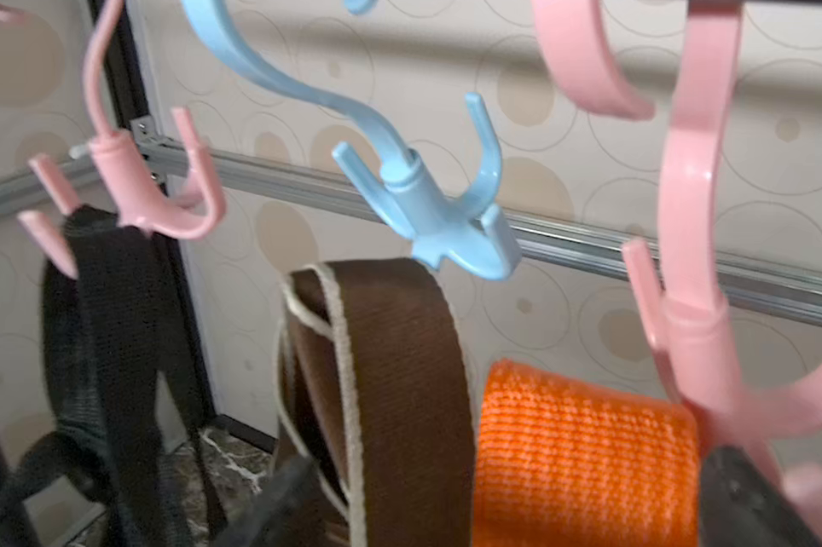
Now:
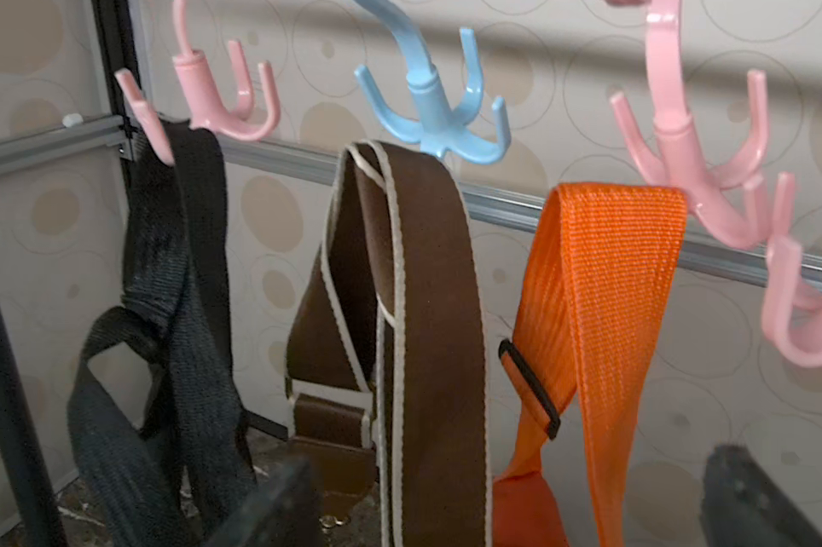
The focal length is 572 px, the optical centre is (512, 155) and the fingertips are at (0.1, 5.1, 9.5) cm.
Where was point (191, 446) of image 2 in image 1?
out of view
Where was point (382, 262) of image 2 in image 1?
[333, 431]
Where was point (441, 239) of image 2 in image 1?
[419, 390]
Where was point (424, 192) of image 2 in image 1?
[396, 327]
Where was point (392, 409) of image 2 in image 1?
out of view
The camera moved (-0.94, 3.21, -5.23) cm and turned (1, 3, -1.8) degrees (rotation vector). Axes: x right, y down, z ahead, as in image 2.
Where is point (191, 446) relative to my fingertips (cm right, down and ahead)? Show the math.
Same point in image 1: out of view, so can't triangulate
Depth ≈ 25.7 cm
Right of the camera ≈ -14.5 cm
Down from the camera ≈ 12.2 cm
From the fingertips = (right, down, depth) - fingertips = (-14.5, 12.2, 25.7) - (0.1, 5.1, 9.5) = (-14.6, 7.1, 16.2) cm
If I closed now, would that point be between the fingertips? no
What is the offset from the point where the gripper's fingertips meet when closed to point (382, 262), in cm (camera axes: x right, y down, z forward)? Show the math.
Same point in image 1: (333, 431)
Lens distortion: small
Corrected for the turn = (333, 431) rotated by (-1, -3, 1.8) degrees = (289, 442)
Parallax in y = 442 - 262 = 180 px
Pixels from centre = 442 - 155 = 287 px
Depth = (focal length · move down - pixels from centre · move ahead) / parallax = (572 · 3.21 - 287 · (-5.23)) / 180 = (1836.12 - (-1501.01)) / 180 = 3337.13 / 180 = 18.5 cm
Right of the camera ≈ -4.2 cm
Down from the camera ≈ 3.3 cm
From the fingertips = (right, down, depth) - fingertips = (-4.2, 3.3, 18.5) - (0.1, 5.1, 9.5) = (-4.3, -1.8, 9.0) cm
If I closed now, would that point be between the fingertips? no
